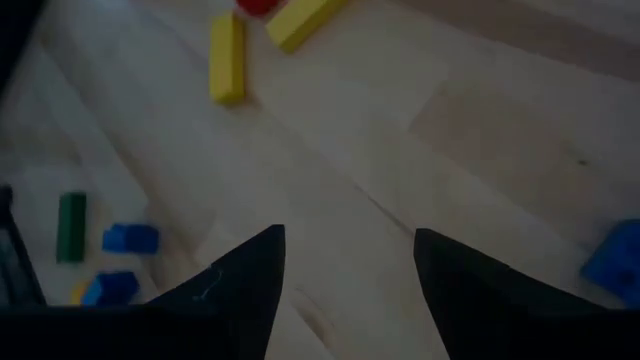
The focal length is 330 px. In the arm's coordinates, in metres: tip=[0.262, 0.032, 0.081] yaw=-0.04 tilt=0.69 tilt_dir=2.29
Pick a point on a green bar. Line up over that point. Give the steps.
Green bar: at (72, 210)
Spot straight below the gripper: (420, 231)
Gap right in the picture ≈ -0.360 m
Gap up in the picture ≈ 0.015 m
Picture right, in the arm's axes = (cos(yaw), sin(yaw)) = (cos(-0.04), sin(-0.04)) = (0.999, -0.040)
Picture up, in the arm's axes = (-sin(yaw), cos(yaw)) = (0.040, 0.999)
Move = gap right × picture right + gap up × picture up = -0.360 × (0.999, -0.040) + 0.015 × (0.040, 0.999) = (-0.359, 0.029) m
Goal = tip + move = (0.262, 0.032) + (-0.359, 0.029) = (-0.097, 0.061) m
Distance to move = √((-0.359)² + 0.029²) = 0.360 m
Lined up before the move (within 0.02 m)? 0.360 ≥ 0.02, so no
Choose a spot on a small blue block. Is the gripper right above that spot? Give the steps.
Small blue block: at (112, 290)
Spot straight below the gripper: (420, 231)
Gap right in the picture ≈ -0.255 m
Gap up in the picture ≈ -0.055 m
Picture right, in the arm's axes = (cos(yaw), sin(yaw)) = (cos(-0.04), sin(-0.04)) = (0.999, -0.040)
Picture up, in the arm's axes = (-sin(yaw), cos(yaw)) = (0.040, 0.999)
Move = gap right × picture right + gap up × picture up = -0.255 × (0.999, -0.040) + (-0.055) × (0.040, 0.999) = (-0.257, -0.045) m
Goal = tip + move = (0.262, 0.032) + (-0.257, -0.045) = (0.005, -0.013) m
Distance to move = √((-0.257)² + (-0.045)²) = 0.261 m
Lined up (within 0.02 m)? 0.261 ≥ 0.02, so no
